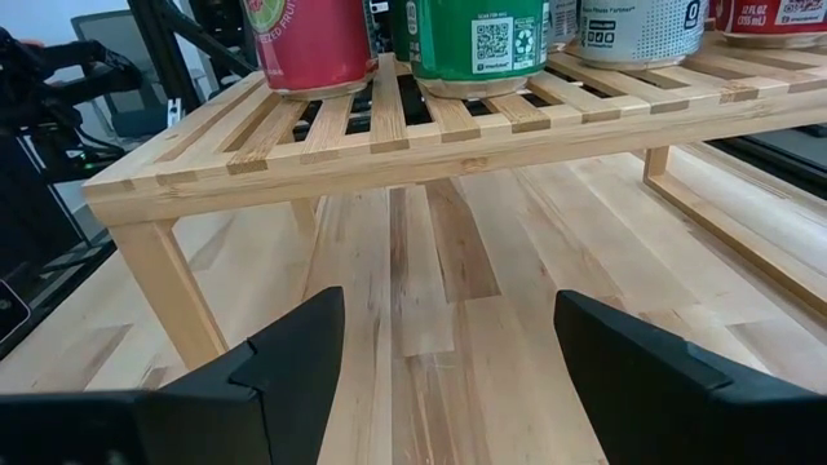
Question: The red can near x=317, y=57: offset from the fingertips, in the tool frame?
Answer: 6.5 cm left / 6.5 cm up / 13.8 cm forward

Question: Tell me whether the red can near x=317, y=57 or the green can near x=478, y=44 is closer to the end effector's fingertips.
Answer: The green can

